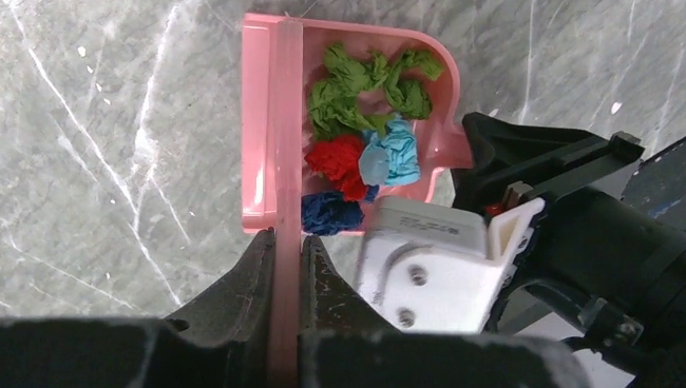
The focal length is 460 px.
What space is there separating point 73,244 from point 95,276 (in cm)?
3.1

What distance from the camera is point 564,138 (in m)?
0.252

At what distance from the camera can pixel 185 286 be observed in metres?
0.333

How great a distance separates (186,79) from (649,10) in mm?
311

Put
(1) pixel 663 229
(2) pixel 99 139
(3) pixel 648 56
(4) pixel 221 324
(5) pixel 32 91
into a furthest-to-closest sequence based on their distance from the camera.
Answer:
(3) pixel 648 56 → (2) pixel 99 139 → (5) pixel 32 91 → (1) pixel 663 229 → (4) pixel 221 324

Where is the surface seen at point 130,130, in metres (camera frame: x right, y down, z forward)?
(-0.125, -0.038, 0.259)

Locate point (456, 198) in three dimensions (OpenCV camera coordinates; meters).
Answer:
(0.048, 0.002, 0.199)

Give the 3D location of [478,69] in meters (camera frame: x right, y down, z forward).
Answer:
(0.089, -0.083, 0.306)

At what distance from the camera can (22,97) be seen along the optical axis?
0.233 metres

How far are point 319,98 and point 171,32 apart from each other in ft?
0.292

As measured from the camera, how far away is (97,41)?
0.753 feet

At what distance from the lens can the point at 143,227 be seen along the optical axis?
29.7cm

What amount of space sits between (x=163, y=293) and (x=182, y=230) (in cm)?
6.0

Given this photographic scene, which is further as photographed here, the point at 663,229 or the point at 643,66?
the point at 643,66

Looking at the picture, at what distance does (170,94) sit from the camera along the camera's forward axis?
25.5 cm

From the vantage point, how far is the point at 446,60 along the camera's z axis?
267mm

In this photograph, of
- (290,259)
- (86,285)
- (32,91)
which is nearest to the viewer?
(290,259)

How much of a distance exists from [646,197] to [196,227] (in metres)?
0.393

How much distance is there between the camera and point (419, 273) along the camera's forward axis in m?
0.150

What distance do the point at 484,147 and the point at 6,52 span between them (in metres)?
0.251

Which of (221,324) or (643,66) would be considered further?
(643,66)

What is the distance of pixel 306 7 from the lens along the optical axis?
0.829 feet

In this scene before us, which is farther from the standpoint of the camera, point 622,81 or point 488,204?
point 622,81
